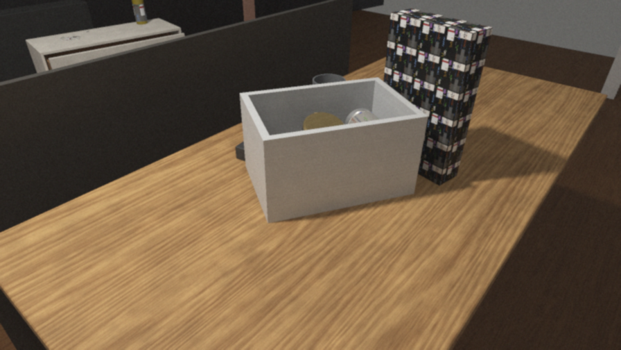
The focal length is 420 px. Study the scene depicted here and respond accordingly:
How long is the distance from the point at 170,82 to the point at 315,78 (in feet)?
1.40

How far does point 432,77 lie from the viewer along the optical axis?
31.21 inches

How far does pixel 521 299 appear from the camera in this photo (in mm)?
1699

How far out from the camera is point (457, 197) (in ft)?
2.75

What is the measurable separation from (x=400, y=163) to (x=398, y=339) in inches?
13.14

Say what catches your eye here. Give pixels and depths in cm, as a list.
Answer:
- box (437, 80): 78.7 cm

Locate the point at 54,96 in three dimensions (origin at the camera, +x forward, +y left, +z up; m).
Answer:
(0.974, 0.589, 0.181)

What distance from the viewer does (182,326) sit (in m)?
0.58

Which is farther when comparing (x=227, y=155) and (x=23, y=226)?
(x=227, y=155)

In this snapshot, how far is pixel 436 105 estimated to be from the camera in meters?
0.81

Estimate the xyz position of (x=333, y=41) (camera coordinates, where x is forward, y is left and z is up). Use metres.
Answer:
(1.719, -0.091, 0.542)

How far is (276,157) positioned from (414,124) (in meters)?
0.25

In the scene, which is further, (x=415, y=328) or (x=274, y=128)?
(x=274, y=128)

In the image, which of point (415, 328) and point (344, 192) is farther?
point (344, 192)

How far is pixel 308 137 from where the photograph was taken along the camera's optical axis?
0.70 metres

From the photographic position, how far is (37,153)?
99.0 centimetres

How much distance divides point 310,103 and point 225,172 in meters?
0.23

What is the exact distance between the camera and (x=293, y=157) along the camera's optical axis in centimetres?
70.8
